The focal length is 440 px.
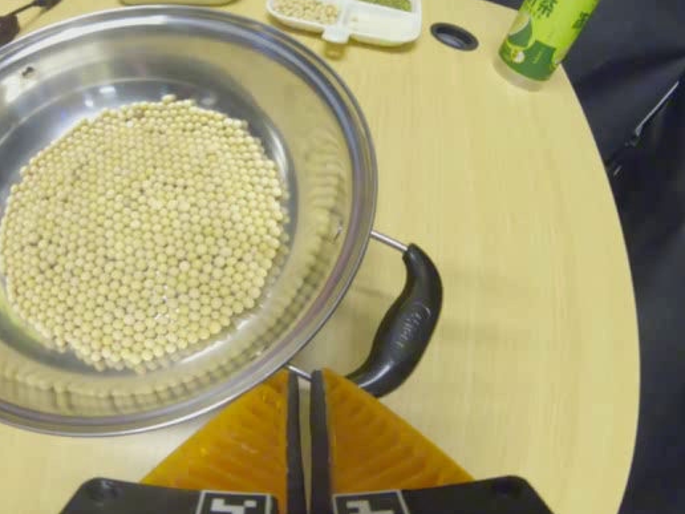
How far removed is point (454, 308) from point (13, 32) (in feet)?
1.51

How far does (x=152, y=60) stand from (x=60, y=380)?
0.730 ft

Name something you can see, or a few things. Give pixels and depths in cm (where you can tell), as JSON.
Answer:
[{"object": "table", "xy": [507, 162], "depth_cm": 32.6}, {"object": "pot", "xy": [122, 215], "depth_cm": 22.4}, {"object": "handle", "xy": [405, 322]}]

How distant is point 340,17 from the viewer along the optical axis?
36.5 centimetres

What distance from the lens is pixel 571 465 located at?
0.22 metres

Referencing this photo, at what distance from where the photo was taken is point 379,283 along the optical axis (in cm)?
25.6

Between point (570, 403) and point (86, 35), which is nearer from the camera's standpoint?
point (86, 35)

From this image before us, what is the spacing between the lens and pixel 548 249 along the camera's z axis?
0.29m

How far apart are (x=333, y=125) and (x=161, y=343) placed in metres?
0.15

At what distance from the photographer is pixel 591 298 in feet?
0.92

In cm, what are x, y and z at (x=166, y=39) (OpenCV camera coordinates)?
(-10.8, -15.2, 21.7)

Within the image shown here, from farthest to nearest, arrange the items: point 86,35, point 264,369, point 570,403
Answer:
1. point 570,403
2. point 86,35
3. point 264,369

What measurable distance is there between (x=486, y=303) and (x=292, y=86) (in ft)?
0.62

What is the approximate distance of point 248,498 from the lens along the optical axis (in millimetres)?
70

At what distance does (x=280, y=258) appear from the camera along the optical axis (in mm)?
224

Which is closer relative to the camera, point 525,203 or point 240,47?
point 240,47

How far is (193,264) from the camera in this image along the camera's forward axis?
221mm

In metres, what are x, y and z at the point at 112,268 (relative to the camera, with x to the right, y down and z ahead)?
(-0.126, 0.010, 0.211)
